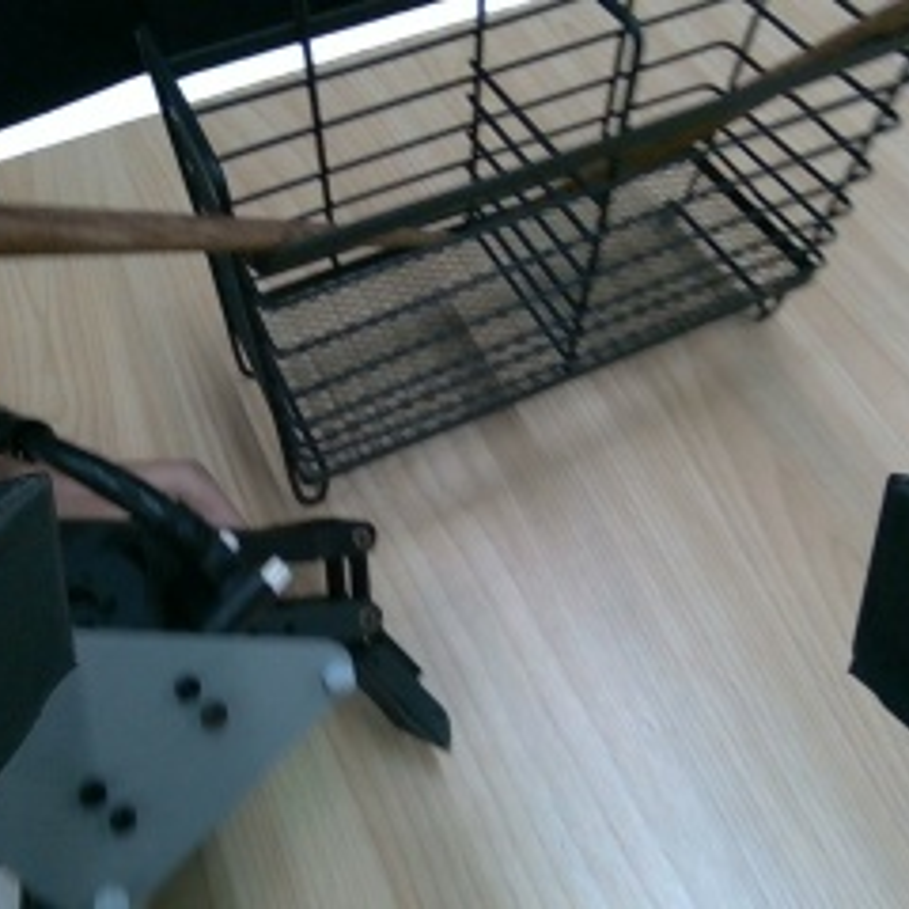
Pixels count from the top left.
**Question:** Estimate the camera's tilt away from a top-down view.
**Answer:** ~31 deg.

